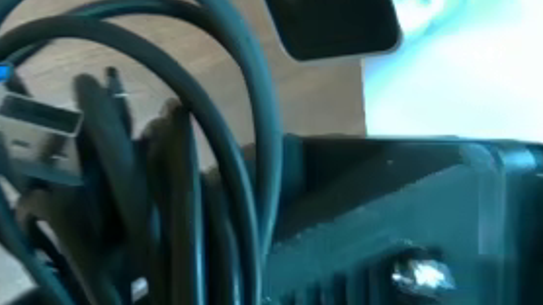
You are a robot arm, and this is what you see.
farthest of the spot at pixel (465,36) and the spot at pixel (331,85): the spot at pixel (331,85)
closer: the spot at pixel (170,247) or the spot at pixel (424,77): the spot at pixel (170,247)
measured distance the spot at pixel (434,245) to the spot at pixel (331,85): 402 mm
depth to the spot at pixel (288,257): 103 mm
straight-line distance the spot at pixel (170,247) to the spot at pixel (424,77): 87 mm
camera-to-spot at pixel (434,245) distance: 106 mm
depth to the spot at pixel (495,161): 110 mm
estimated 3D distance, the spot at pixel (288,257) to the spot at pixel (495,161): 38 mm
